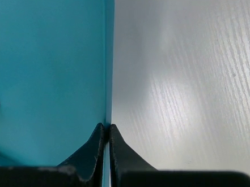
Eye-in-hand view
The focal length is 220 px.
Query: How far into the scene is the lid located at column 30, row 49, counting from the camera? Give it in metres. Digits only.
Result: 0.166
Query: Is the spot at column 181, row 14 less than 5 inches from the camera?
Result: No
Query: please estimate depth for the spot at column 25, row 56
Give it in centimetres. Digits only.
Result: 17.0
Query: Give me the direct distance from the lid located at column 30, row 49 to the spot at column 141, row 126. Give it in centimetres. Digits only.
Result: 16.0
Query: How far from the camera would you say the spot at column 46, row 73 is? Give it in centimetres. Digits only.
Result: 16.9
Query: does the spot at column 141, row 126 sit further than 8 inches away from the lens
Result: Yes
